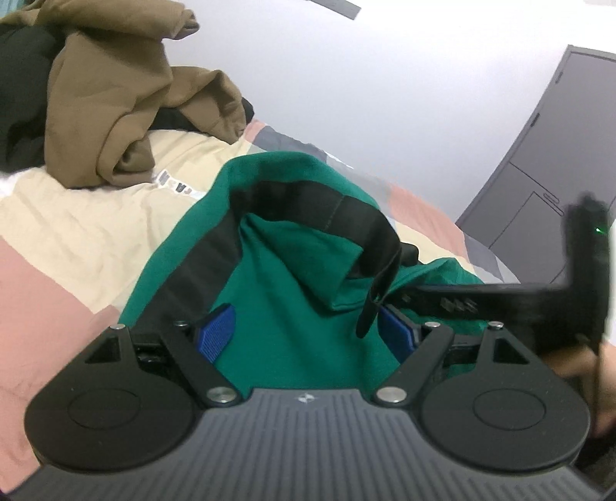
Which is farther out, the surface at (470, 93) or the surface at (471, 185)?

the surface at (471, 185)

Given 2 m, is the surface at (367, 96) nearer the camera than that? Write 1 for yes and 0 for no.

1

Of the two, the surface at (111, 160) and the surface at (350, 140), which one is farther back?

the surface at (350, 140)

